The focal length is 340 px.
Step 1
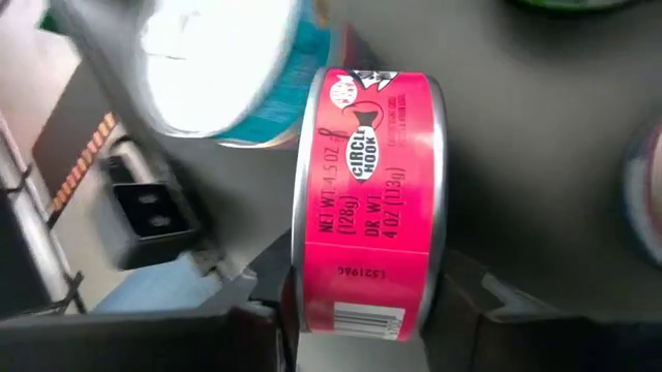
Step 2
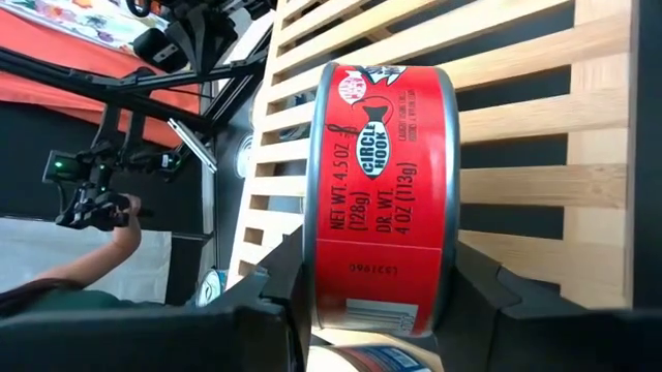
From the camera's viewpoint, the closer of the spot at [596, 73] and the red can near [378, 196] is the red can near [378, 196].
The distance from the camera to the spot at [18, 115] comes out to 186 cm.
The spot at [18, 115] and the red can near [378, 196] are 253 cm apart.
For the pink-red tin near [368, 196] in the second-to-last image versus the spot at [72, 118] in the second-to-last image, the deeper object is the spot at [72, 118] in the second-to-last image.
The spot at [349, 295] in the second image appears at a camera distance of 8 cm.
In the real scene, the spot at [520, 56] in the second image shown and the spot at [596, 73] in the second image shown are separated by 3 cm, point to point.
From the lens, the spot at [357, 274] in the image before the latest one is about 7 cm away.
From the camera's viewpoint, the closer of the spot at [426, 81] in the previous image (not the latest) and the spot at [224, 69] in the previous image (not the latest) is the spot at [426, 81] in the previous image (not the latest).
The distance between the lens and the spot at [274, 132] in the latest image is 30 cm.
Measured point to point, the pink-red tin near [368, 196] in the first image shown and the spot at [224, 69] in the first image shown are 8 cm apart.
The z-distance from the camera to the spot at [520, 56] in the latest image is 15 cm.
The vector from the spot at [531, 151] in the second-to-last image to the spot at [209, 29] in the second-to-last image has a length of 14 cm.
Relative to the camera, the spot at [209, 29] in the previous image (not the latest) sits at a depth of 13 cm.
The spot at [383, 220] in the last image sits 8 cm from the camera.
